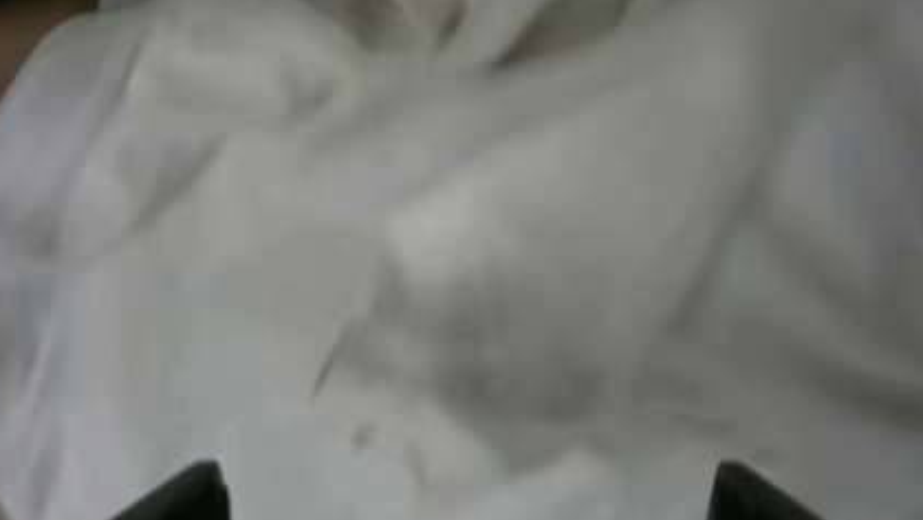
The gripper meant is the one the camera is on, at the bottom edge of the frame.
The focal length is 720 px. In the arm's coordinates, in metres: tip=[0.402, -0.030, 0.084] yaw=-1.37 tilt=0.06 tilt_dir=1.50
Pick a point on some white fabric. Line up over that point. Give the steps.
White fabric: at (558, 172)
Spot straight below the gripper: (493, 224)
Offset right in the image ~ 0.015 m
Offset up in the image ~ 0.014 m
Image right, in the arm's axes = (cos(yaw), sin(yaw)) = (cos(-1.37), sin(-1.37)) = (0.199, -0.980)
Image up, in the arm's axes = (-sin(yaw), cos(yaw)) = (0.980, 0.199)
Move = offset right * image right + offset up * image up = 0.015 * (0.199, -0.980) + 0.014 * (0.980, 0.199) = (0.017, -0.012) m
Goal = tip + move = (0.402, -0.030) + (0.017, -0.012) = (0.419, -0.042) m
Distance to move = sqrt(0.017**2 + (-0.012)**2) = 0.021 m
Already lined up (within 0.02 m)? 0.021 >= 0.02, so no
